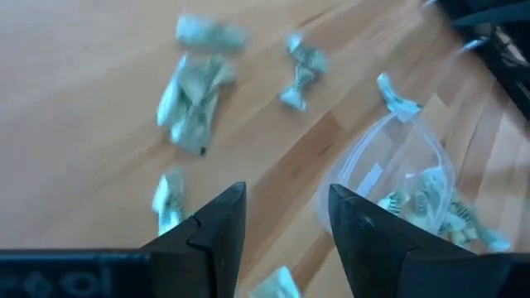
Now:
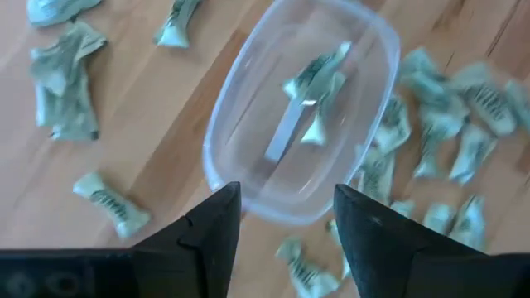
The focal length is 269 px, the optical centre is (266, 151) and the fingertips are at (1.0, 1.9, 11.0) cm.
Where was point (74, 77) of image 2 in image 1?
[207, 94]
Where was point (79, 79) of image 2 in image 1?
[210, 97]
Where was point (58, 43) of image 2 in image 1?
[209, 63]
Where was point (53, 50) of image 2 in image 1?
[204, 66]
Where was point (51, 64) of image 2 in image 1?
[198, 77]
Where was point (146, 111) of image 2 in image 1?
[255, 147]
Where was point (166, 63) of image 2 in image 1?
[278, 114]
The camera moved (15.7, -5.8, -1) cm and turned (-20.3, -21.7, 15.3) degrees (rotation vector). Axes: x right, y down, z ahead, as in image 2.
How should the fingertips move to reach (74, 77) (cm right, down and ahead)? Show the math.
Match in image 1: (207, 94)
Lens distortion: small
Corrected for the turn = (207, 94) rotated by (20.3, 21.7, -15.3) degrees = (280, -9)
Disparity in x = 280 - 74 = 206 px
Pixels from centre = 280 - 266 = 14 px
Depth = (focal length · move right - pixels from centre · move ahead) / disparity = (269 · 15.7 - 14 · (-1)) / 206 = (4223.3 - (-14)) / 206 = 4237.3 / 206 = 20.6 cm
Right of the camera ≈ -14.9 cm
Down from the camera ≈ -5.8 cm
From the fingertips = (right, down, depth) - fingertips = (-14.9, -5.8, 20.6) - (1.0, 1.9, 11.0) = (-15.9, -7.7, 9.6) cm
Would the fingertips close on that exact spot? no
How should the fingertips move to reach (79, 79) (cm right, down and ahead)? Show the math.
Match in image 1: (210, 97)
Lens distortion: small
Corrected for the turn = (210, 97) rotated by (20.3, 21.7, -15.3) degrees = (284, -7)
Disparity in x = 284 - 79 = 205 px
Pixels from centre = 284 - 266 = 18 px
Depth = (focal length · move right - pixels from centre · move ahead) / disparity = (269 · 15.7 - 18 · (-1)) / 205 = (4223.3 - (-18)) / 205 = 4241.3 / 205 = 20.7 cm
Right of the camera ≈ -14.6 cm
Down from the camera ≈ -5.7 cm
From the fingertips = (right, down, depth) - fingertips = (-14.6, -5.7, 20.7) - (1.0, 1.9, 11.0) = (-15.6, -7.6, 9.7) cm
Would the fingertips close on that exact spot? no
